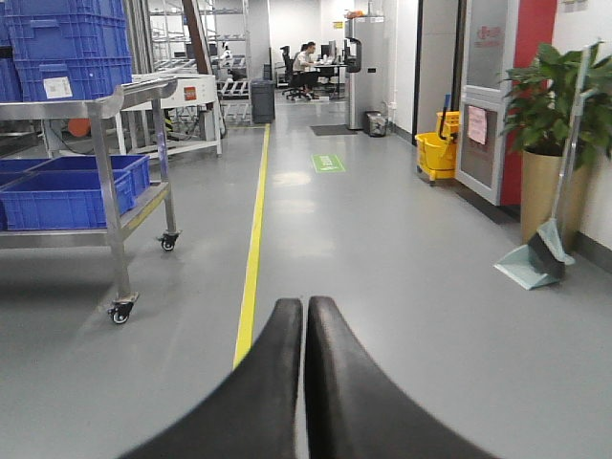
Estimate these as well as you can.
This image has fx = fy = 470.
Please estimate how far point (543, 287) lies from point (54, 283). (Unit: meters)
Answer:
2.250 m
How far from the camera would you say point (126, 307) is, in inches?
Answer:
74.6 in
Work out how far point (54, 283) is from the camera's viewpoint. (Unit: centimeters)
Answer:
224.4 cm
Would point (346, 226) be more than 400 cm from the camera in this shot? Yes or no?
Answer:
No
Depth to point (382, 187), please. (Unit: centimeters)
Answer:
366.9 cm
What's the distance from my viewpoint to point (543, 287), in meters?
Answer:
2.144 m
